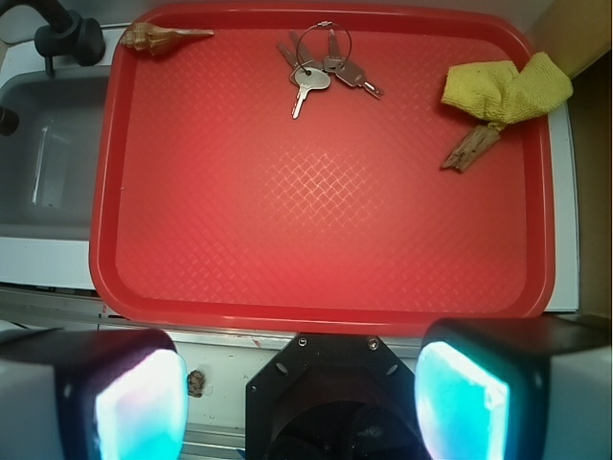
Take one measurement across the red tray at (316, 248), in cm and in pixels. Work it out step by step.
Real size ≈ 40.9 cm
Opposite edges: (100, 159), (551, 175)
Apparent size = √((551 − 100)² + (175 − 159)²) = 451 px
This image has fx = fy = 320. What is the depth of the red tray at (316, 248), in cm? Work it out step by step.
Depth = focal length × real size ÷ apparent size = 320 × 40.9 ÷ 451 = 29.0 cm
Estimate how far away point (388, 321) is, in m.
0.26
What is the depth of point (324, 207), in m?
0.28
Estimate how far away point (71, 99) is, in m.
0.33
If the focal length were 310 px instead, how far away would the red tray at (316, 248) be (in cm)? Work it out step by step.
Depth = focal length × real size ÷ apparent size = 310 × 40.9 ÷ 451 = 28.1 cm
